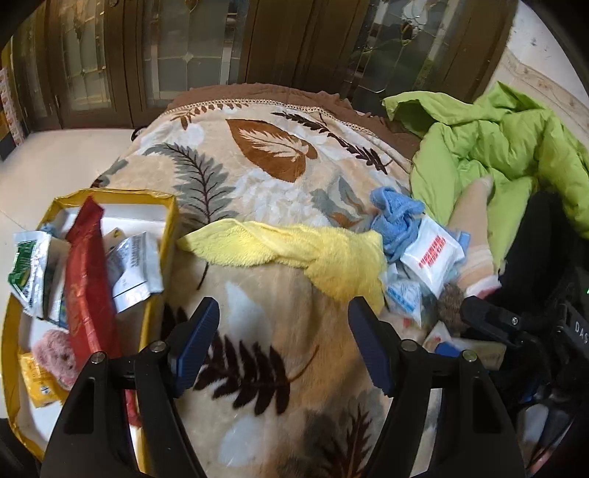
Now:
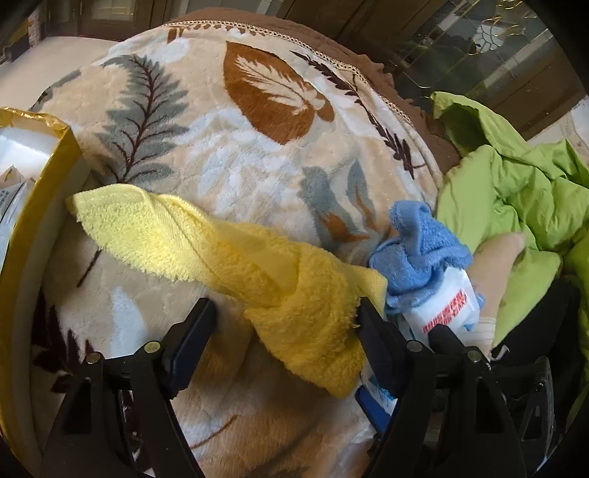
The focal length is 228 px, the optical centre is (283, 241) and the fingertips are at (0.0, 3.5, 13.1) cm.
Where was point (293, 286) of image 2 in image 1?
[323, 248]
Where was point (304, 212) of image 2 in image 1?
[319, 215]
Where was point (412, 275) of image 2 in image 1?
[392, 228]
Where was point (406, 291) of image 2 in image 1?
[393, 239]
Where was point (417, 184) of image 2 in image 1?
[391, 176]
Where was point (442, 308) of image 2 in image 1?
[427, 249]
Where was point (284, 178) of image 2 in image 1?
[301, 200]
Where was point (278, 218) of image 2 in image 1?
[307, 221]
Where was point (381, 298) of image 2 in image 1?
[379, 245]
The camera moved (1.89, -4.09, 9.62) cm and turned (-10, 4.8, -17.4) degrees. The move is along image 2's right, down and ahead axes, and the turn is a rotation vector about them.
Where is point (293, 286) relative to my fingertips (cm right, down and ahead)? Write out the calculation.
Match in image 1: (323, 248)
Lens distortion: small
Without the rotation = (323, 248) rotated by (10, -4.8, 17.4) degrees = (306, 217)
Parallax in y = 217 - 286 = -69 px
Pixels from centre = 217 - 241 = -24 px
Depth = (focal length · move down - pixels from centre · move ahead) / parallax = (228 · (-4.09) - (-24) · 9.62) / (-69) = (-932.52 - (-230.88)) / (-69) = -701.64 / (-69) = 10.2 cm
Right of the camera = (x - centre x) · depth / focal length = (293 - 283) · 10.2 / 228 = 0.4 cm
Down from the camera = (y - centre y) · depth / focal length = (286 - 241) · 10.2 / 228 = 2.0 cm
Offset = (right, down, depth) - fingertips = (0.4, 2.0, 10.2) - (0.0, 3.5, 13.1) = (0.4, -1.5, -2.9) cm
Between the fingers? no
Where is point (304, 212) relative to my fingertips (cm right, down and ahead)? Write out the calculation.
Match in image 1: (319, 215)
Lens distortion: small
Without the rotation = (319, 215) rotated by (10, -4.8, 17.4) degrees = (313, 184)
Parallax in y = 184 - 212 = -28 px
Pixels from centre = 184 - 241 = -57 px
Depth = (focal length · move down - pixels from centre · move ahead) / parallax = (228 · (-4.09) - (-57) · 9.62) / (-28) = (-932.52 - (-548.34)) / (-28) = -384.18 / (-28) = 13.7 cm
Right of the camera = (x - centre x) · depth / focal length = (304 - 283) · 13.7 / 228 = 1.3 cm
Down from the camera = (y - centre y) · depth / focal length = (212 - 241) · 13.7 / 228 = -1.7 cm
Offset = (right, down, depth) - fingertips = (1.3, -1.7, 13.7) - (0.0, 3.5, 13.1) = (1.3, -5.2, 0.6) cm
Between the fingers? no
